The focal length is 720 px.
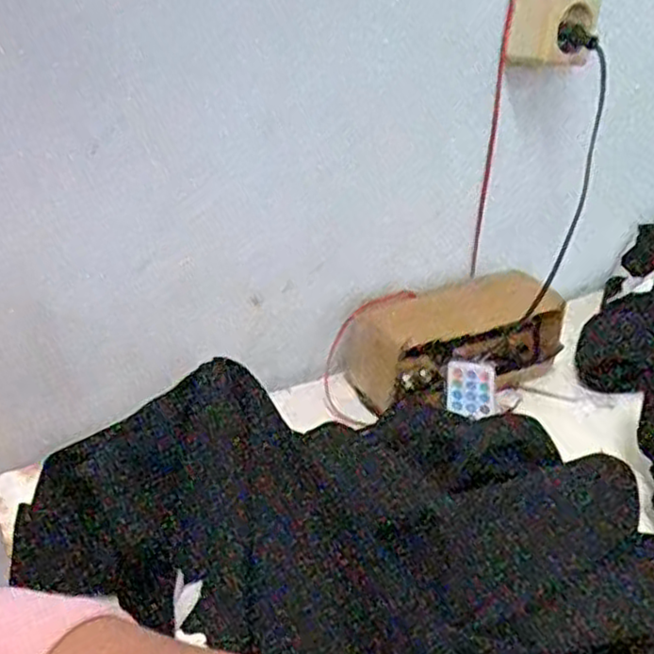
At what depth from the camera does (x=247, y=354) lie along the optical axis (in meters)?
0.622

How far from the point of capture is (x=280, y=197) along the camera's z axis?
51.7 centimetres

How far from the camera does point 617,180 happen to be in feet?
2.485

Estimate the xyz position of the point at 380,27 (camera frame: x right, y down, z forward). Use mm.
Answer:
(35, -198, 476)

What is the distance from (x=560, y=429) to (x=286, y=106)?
34.8cm

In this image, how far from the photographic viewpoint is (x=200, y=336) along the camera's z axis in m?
0.583

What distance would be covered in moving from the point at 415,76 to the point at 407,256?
6.72 inches

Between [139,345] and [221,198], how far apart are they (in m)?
0.150

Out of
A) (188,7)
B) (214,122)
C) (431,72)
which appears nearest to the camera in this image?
(188,7)

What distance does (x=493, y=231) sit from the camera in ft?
2.261

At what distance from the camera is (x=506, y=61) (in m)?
0.604

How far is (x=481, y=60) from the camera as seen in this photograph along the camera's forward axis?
582mm

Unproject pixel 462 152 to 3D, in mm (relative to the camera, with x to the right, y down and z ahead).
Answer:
(116, -151, 624)

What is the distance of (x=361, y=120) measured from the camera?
1.728 feet

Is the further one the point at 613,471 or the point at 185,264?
the point at 185,264

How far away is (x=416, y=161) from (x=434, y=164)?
2.4cm

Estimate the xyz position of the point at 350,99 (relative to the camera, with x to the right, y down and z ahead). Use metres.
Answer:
(0.016, -0.159, 0.502)

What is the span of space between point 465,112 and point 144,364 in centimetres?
33.5

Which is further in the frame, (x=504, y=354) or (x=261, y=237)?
(x=504, y=354)

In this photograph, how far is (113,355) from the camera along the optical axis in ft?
1.803

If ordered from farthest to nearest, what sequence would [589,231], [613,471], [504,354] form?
[589,231], [504,354], [613,471]

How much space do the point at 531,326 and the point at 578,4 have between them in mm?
262

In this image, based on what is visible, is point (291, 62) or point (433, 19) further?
point (433, 19)
